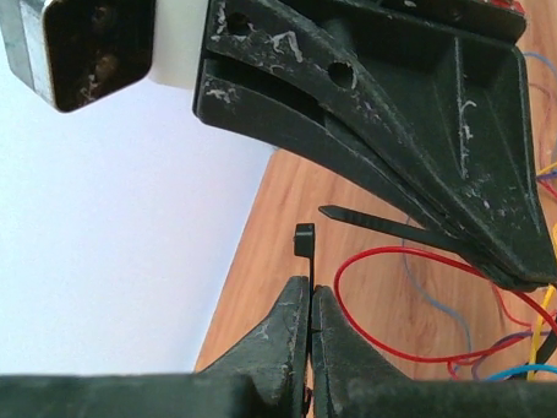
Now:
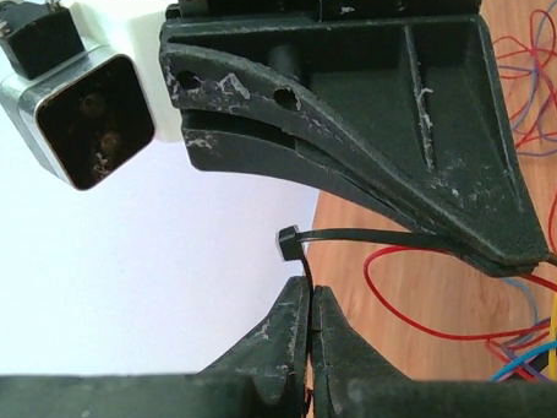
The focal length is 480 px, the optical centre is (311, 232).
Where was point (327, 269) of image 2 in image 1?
[254, 277]
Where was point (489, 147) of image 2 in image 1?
moved
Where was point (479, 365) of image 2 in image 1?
hidden
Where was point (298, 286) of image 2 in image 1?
on the gripper
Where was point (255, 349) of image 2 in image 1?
on the gripper
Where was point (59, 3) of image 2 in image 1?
out of view
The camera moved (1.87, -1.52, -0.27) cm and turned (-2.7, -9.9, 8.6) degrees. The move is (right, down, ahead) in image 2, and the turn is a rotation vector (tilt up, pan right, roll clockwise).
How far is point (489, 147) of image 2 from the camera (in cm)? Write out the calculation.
In image 1: it moved, so can't triangulate
Depth by eye: about 13.7 cm
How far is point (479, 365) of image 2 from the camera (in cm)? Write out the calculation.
In image 1: hidden, so can't triangulate
Depth by eye: about 31.4 cm
